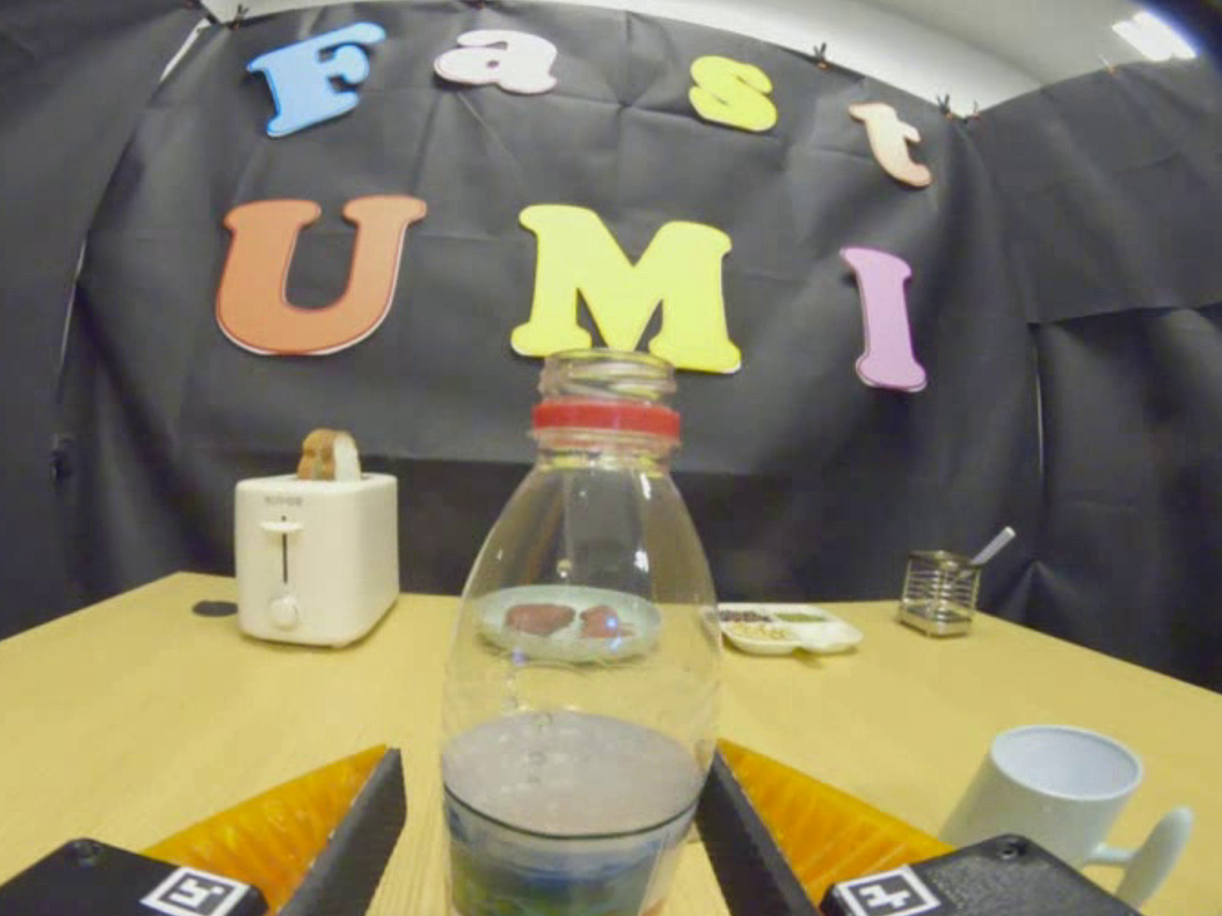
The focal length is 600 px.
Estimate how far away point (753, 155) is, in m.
0.860
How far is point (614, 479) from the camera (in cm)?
11.9
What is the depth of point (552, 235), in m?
0.817
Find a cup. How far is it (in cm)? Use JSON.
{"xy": [938, 576], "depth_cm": 63.7}
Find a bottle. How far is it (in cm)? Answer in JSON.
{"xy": [590, 645], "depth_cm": 10.9}
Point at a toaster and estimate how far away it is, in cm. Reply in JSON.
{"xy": [315, 527], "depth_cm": 49.4}
